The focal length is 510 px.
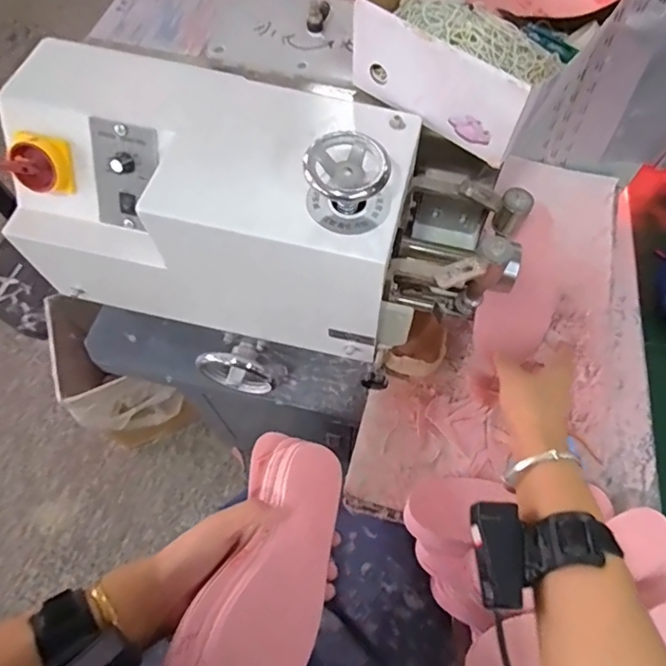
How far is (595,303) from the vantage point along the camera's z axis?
0.673 meters

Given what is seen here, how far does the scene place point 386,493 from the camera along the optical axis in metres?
0.585

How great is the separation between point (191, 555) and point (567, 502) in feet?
0.960

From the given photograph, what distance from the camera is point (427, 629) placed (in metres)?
0.527

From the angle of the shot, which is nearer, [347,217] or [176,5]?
[347,217]

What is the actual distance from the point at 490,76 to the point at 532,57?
0.321 feet

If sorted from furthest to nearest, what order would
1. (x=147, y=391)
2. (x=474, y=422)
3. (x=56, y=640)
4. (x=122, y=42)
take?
(x=147, y=391) → (x=474, y=422) → (x=122, y=42) → (x=56, y=640)

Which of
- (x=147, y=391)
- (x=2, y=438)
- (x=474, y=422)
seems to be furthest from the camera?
(x=2, y=438)

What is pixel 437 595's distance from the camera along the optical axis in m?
0.531

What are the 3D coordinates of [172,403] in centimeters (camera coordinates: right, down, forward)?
(-33.2, 14.7, 113.3)

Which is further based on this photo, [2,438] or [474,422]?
[2,438]

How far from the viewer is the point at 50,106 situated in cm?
48.2

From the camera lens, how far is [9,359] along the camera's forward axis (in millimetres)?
1382

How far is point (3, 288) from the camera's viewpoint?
4.599 feet

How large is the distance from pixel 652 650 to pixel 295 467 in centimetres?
29.1

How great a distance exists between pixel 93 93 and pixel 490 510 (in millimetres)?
494

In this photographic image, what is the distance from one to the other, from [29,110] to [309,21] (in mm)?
278

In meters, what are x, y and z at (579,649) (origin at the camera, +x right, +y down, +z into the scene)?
(0.159, 0.202, 0.322)

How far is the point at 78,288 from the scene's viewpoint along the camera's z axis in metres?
0.599

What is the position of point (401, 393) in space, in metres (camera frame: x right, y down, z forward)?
(0.087, 0.074, 0.628)

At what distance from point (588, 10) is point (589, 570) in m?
0.510

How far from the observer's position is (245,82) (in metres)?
0.497

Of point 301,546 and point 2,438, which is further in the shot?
point 2,438
